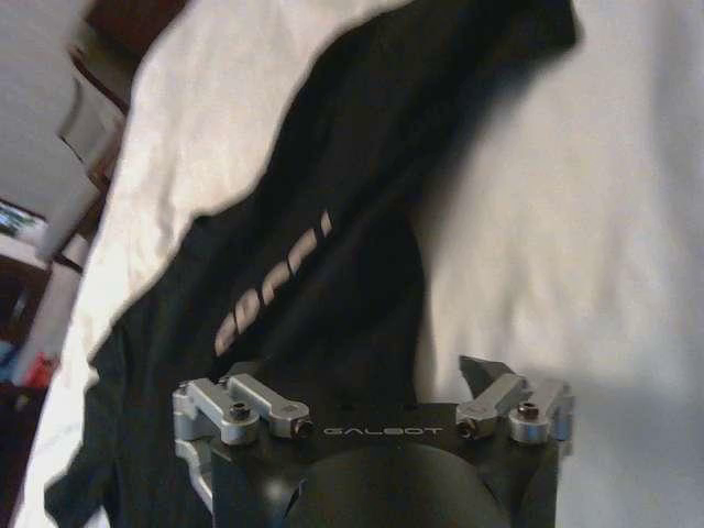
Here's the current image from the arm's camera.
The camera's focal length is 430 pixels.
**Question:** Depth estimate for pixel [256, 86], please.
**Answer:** 62.0 centimeters

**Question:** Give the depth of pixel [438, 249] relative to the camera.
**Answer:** 28.0 centimeters

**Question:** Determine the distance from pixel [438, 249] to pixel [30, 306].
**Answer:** 524.4 centimeters

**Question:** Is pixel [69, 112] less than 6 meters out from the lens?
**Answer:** Yes

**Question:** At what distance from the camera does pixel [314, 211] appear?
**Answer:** 38.8 centimeters

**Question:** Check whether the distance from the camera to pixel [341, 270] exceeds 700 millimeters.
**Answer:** No

